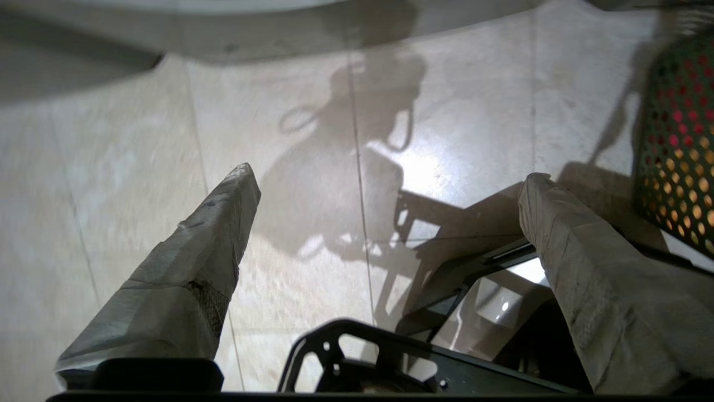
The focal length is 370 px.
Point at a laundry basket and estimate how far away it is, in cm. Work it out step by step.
Pixel: (678, 145)
Edge pixels: (673, 42), (673, 235)
Size in pixels = 235 - 42 = 193 px
Real size ≈ 31.2 cm
Depth = focal length · real size / size in pixels = 370 · 31.2 / 193 = 59.8 cm
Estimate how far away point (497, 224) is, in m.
0.74
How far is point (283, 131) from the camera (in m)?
0.75
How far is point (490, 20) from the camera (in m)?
0.65
